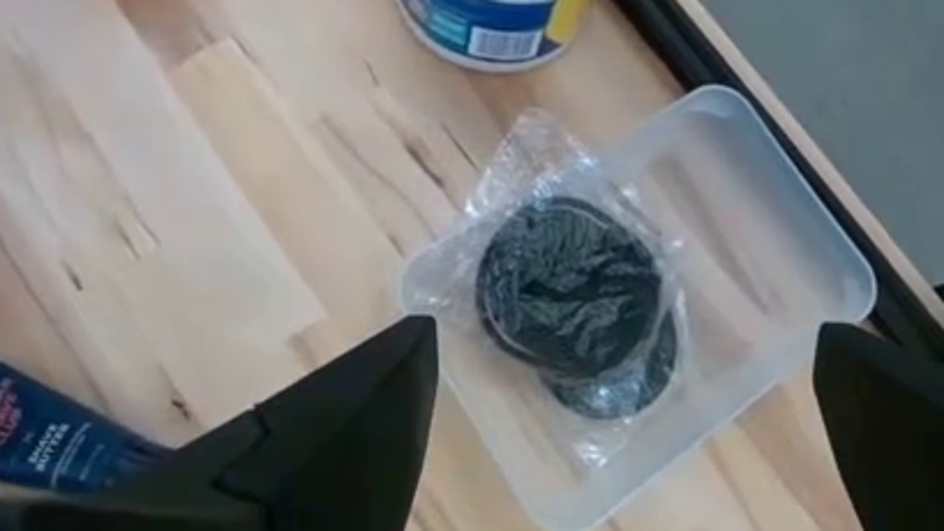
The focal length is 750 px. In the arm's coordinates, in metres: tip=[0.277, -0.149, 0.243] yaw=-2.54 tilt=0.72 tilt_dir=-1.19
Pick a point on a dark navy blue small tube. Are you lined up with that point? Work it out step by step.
Dark navy blue small tube: at (15, 435)
Spot straight below the gripper: (474, 446)
Error right in the picture ≈ -0.186 m
Error up in the picture ≈ 0.001 m
Picture right, in the arm's axes = (cos(yaw), sin(yaw)) = (cos(-2.54), sin(-2.54)) = (-0.824, -0.566)
Picture up, in the arm's axes = (-sin(yaw), cos(yaw)) = (0.566, -0.824)
Move = error right × picture right + error up × picture up = -0.186 × (-0.824, -0.566) + 0.001 × (0.566, -0.824) = (0.154, 0.104) m
New position = tip + move = (0.277, -0.149) + (0.154, 0.104) = (0.431, -0.045) m
Length of the move = √(0.154² + 0.104²) = 0.186 m
Lined up (within 0.02 m)? 0.186 ≥ 0.02, so no
